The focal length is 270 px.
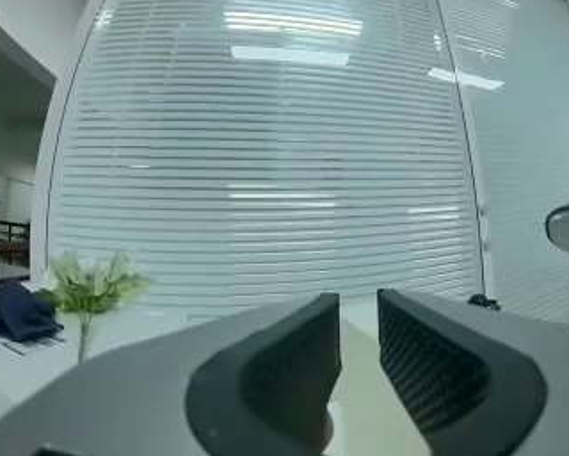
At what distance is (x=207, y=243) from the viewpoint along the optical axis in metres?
0.613

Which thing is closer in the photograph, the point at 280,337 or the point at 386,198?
the point at 280,337

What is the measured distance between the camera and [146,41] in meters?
0.603

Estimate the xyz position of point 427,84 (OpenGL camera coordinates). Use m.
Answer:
(0.401, 0.401, -0.616)

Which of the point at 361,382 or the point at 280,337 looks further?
the point at 361,382

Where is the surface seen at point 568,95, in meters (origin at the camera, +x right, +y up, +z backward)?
(1.153, 0.484, -0.621)

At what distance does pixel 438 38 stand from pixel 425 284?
2.488ft

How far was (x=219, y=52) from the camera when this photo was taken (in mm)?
607

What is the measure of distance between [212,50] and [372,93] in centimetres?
44.2

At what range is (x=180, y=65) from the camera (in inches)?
23.85

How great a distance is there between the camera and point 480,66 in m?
0.611

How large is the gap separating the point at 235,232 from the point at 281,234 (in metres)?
0.101

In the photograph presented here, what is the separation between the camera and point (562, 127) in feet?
2.039

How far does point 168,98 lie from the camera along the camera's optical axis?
1.990 feet

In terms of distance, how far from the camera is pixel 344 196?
61.7 centimetres

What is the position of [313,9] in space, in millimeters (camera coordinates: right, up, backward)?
(55, 619, -609)

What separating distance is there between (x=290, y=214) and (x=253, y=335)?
53.3 centimetres

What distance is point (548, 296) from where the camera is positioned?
62.3 cm

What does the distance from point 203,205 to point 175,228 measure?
81mm

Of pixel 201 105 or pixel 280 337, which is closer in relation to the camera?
pixel 280 337
